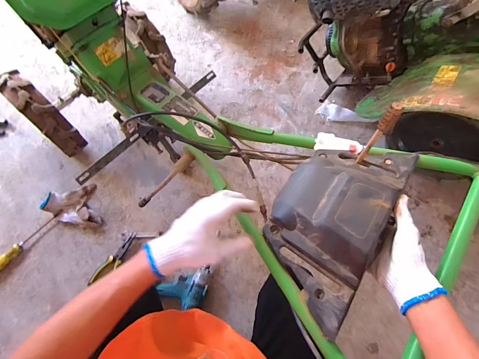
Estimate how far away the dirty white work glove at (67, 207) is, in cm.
95.1
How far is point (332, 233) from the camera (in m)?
0.454
